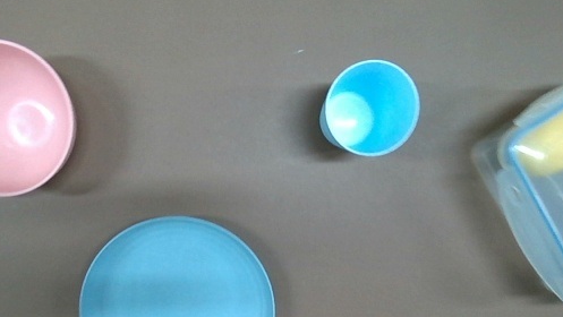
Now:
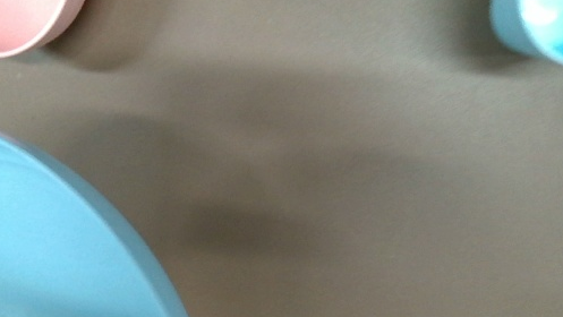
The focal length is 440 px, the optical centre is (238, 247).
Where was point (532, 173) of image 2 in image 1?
[370, 213]
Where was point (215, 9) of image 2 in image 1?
[156, 145]
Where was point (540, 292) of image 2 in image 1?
[398, 285]
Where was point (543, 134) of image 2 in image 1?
[368, 189]
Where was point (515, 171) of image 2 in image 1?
[360, 213]
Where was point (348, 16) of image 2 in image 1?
[241, 139]
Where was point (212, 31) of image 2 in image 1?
[156, 158]
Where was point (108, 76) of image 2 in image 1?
[84, 197]
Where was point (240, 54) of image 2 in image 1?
[177, 170]
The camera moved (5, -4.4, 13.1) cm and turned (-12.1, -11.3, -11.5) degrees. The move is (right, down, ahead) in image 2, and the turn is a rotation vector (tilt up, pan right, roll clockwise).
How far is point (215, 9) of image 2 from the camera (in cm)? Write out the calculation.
In image 1: (156, 145)
Lens distortion: small
With the camera's turn undone = (156, 145) rotated by (12.1, 11.3, 11.5) degrees = (274, 36)
Disparity in x = 274 - 215 = 59 px
Pixels from centre = 274 - 238 = 36 px
Depth = (focal length · move right - pixels from centre · move ahead) / disparity = (440 · 5 - 36 · 13.1) / 59 = (2200 - 471.6) / 59 = 1728.4 / 59 = 29.3 cm
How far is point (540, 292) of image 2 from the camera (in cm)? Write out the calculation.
In image 1: (398, 285)
Lens distortion: small
With the camera's turn undone = (398, 285) rotated by (12.1, 11.3, 11.5) degrees = (502, 235)
Disparity in y = 235 - 292 = -57 px
Pixels from centre = 235 - 247 = -12 px
Depth = (focal length · move down - pixels from centre · move ahead) / disparity = (440 · (-4.4) - (-12) · 13.1) / (-57) = (-1936 - (-157.2)) / (-57) = -1778.8 / (-57) = 31.2 cm
